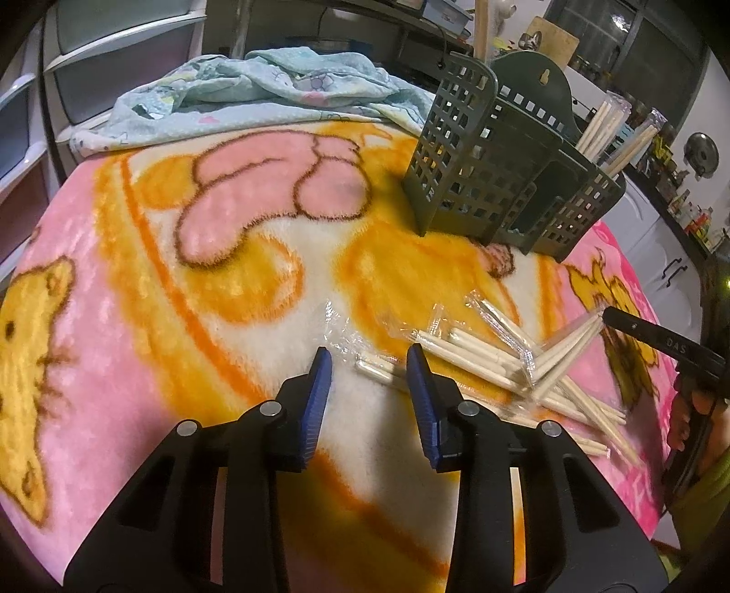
What's the distance to the cartoon blanket @ (182, 255) from the camera position? Use cm. Return JSON. Answer: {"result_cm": 12.7}
From where the camera sits, does the light blue patterned cloth @ (256, 91) lie nearer than the dark green slotted utensil holder @ (493, 182)? Return JSON. Answer: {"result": false}
Okay, how far behind the spot at pixel (426, 463) does the spot at pixel (169, 128) sit? Use cm. Return JSON. Answer: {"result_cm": 7.9}
How far into the scene is the spot at pixel (340, 54), counting from the camera? Use cm. Return JSON. Answer: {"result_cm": 32.8}
